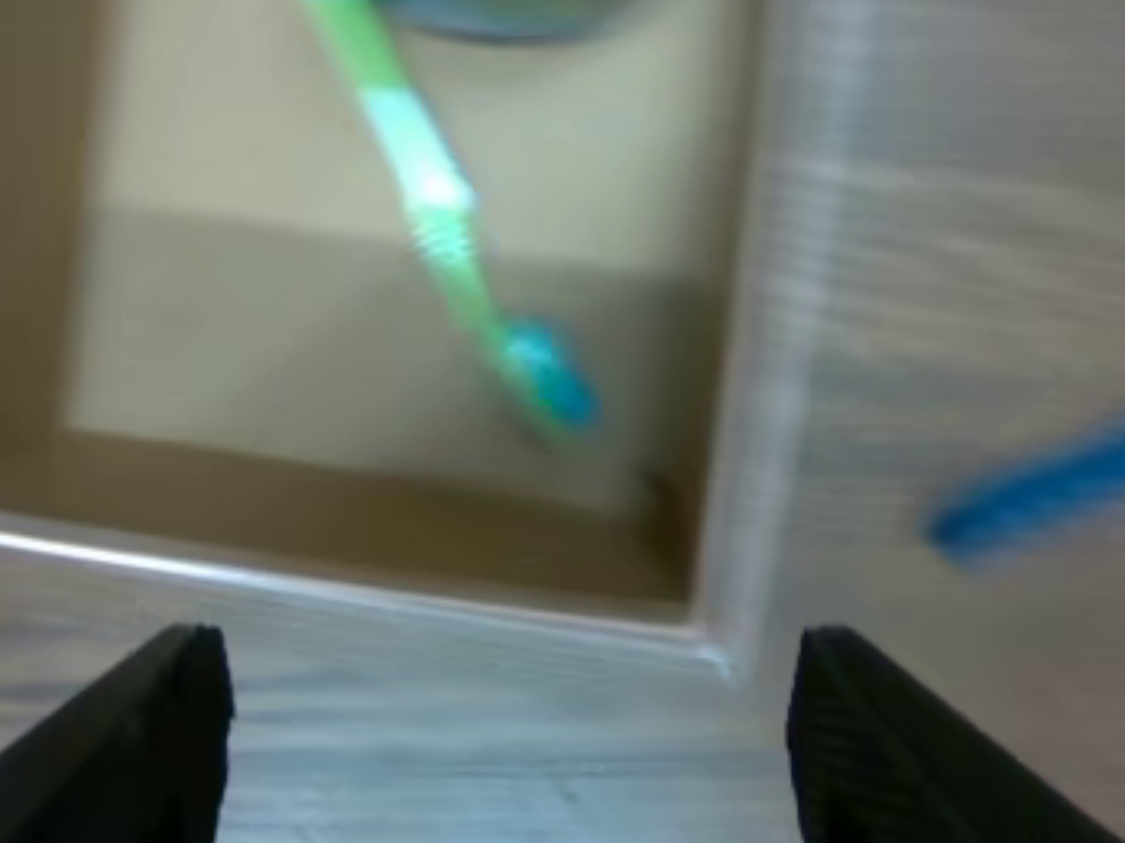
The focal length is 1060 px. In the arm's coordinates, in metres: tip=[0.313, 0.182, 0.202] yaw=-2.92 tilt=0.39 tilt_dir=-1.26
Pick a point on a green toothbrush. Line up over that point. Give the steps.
Green toothbrush: pixel (523, 355)
Where the gripper would land: (520, 398)
Offset right in the image ≈ 0.001 m
Offset up in the image ≈ 0.012 m
Image right, in the arm's axes = (cos(yaw), sin(yaw)) = (cos(-2.92), sin(-2.92)) = (-0.976, -0.220)
Image up, in the arm's axes = (-sin(yaw), cos(yaw)) = (0.220, -0.976)
Move = offset right × image right + offset up × image up = 0.001 × (-0.976, -0.220) + 0.012 × (0.220, -0.976) = (0.002, -0.012) m
New position = tip + move = (0.313, 0.182) + (0.002, -0.012) = (0.315, 0.170) m
Length of the move = √(0.002² + (-0.012)²) = 0.012 m
Already lined up (within 0.02 m)? 0.012 < 0.02, so yes
